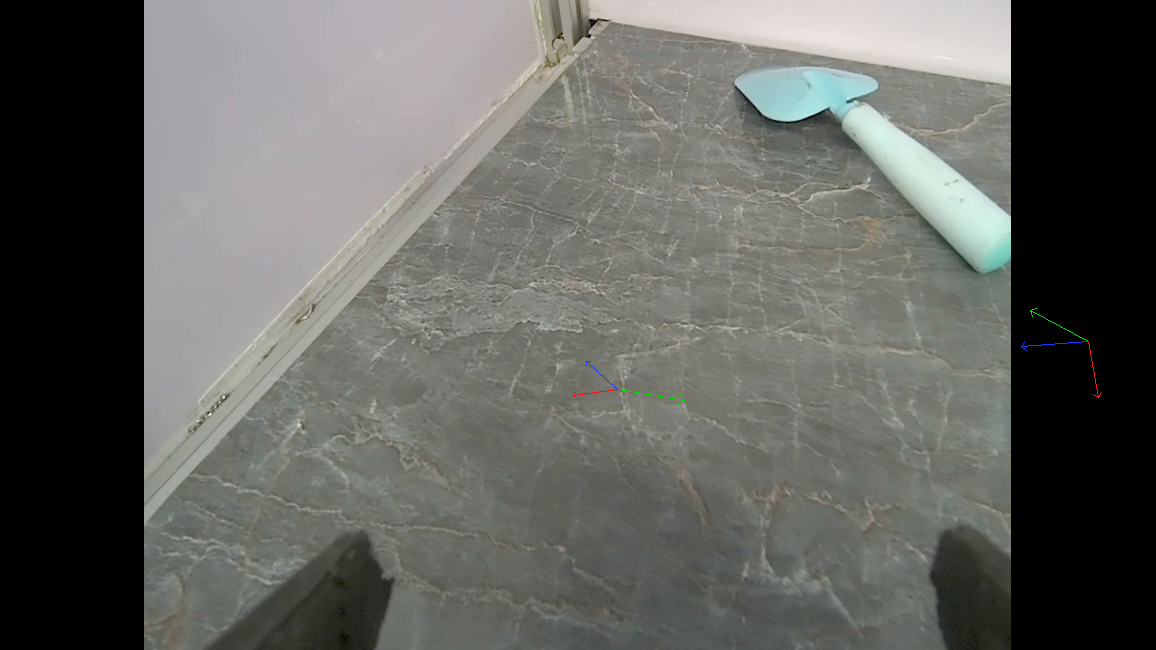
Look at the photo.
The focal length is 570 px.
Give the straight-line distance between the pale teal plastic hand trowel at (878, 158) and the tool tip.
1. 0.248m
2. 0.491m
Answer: 1.
